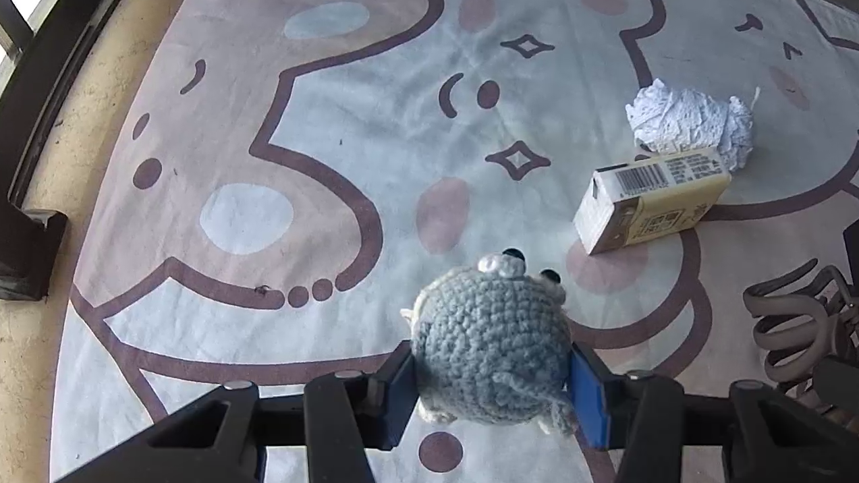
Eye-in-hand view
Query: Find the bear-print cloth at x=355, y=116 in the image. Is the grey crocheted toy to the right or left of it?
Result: Right
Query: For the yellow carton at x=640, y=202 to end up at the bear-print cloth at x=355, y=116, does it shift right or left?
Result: Left
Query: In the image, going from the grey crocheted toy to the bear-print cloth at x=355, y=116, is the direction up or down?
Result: Up
